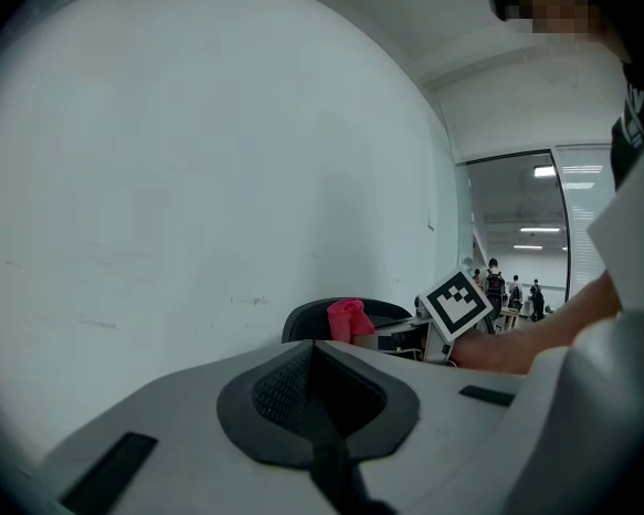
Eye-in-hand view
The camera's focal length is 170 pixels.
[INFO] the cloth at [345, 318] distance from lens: 24 centimetres
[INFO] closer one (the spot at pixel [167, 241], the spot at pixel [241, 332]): the spot at pixel [167, 241]
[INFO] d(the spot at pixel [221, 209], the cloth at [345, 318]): 28 centimetres
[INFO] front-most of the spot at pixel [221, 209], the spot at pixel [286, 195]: the spot at pixel [221, 209]
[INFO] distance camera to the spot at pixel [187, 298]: 23 centimetres
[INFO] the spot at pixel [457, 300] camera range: 16 centimetres
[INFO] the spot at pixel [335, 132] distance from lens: 41 centimetres
